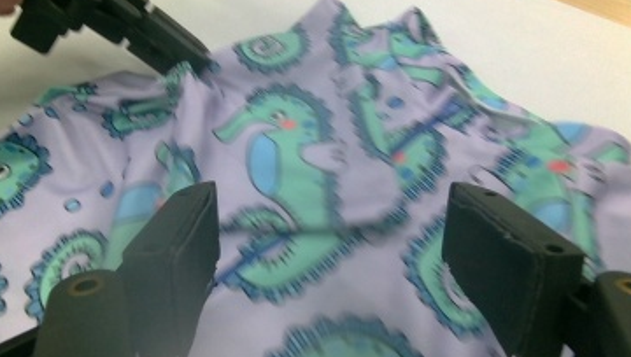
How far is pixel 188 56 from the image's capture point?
0.692 feet

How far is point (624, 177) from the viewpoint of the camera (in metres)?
0.174

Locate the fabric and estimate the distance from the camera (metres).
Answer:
(321, 123), 0.205 metres

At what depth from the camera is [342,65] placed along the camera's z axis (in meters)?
0.227

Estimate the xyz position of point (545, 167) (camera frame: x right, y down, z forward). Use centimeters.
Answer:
(10.6, -0.5, 17.9)

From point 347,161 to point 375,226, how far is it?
0.039 m

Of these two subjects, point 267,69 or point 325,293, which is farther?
point 267,69

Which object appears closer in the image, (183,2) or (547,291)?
(547,291)

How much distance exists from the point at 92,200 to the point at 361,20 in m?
0.213

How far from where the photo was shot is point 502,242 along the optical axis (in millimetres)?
79

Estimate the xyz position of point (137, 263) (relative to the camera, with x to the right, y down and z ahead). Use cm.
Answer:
(-3.2, 1.5, 6.6)

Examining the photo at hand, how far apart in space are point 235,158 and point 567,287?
0.148m

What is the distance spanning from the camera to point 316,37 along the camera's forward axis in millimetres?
242

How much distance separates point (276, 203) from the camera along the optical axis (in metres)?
0.171

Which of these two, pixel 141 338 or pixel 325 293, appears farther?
pixel 325 293

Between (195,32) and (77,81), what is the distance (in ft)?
0.270

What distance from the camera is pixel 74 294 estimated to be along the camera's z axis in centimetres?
6.1

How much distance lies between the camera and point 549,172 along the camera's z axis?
0.580 ft
